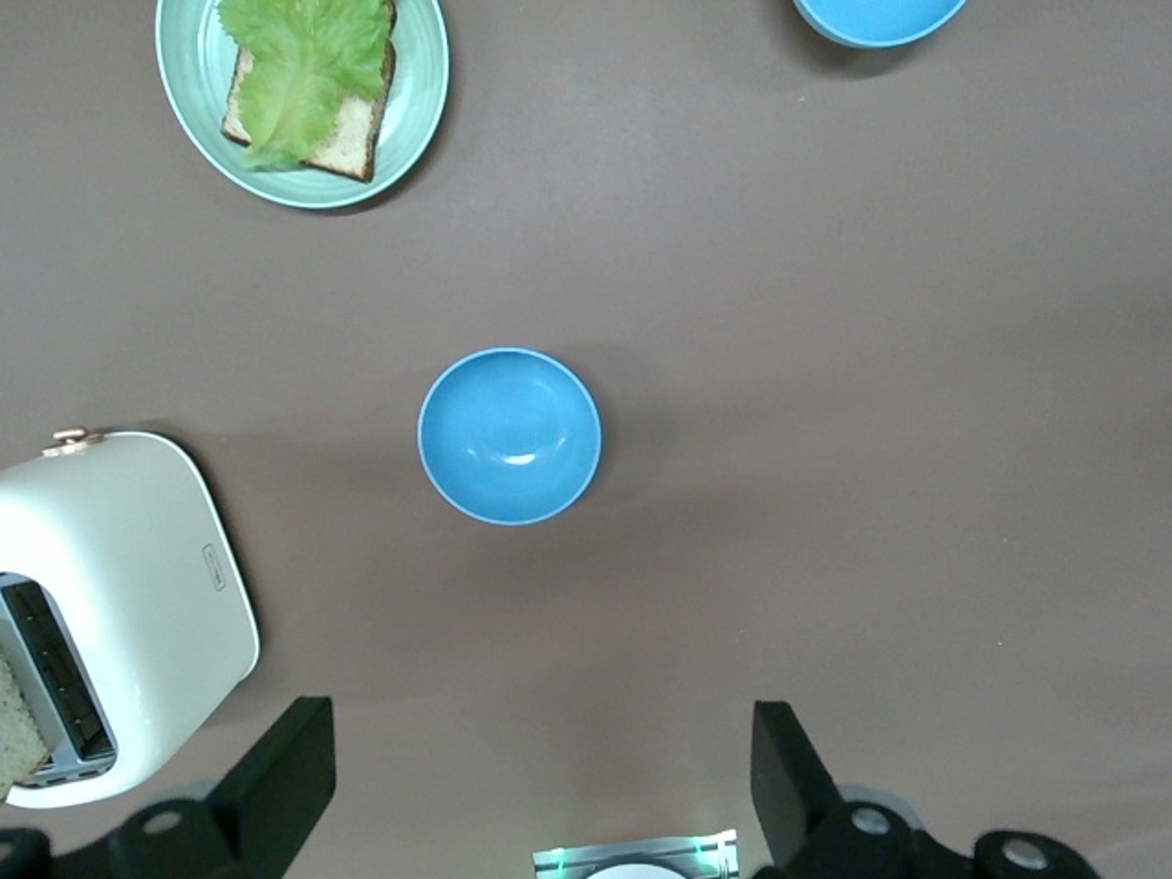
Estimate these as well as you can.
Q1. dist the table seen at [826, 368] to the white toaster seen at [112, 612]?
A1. 53.2 cm

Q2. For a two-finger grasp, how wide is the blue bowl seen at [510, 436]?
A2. 13.7 cm

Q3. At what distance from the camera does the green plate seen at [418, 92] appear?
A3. 50.2 cm

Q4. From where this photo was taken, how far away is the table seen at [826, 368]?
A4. 56.3 cm

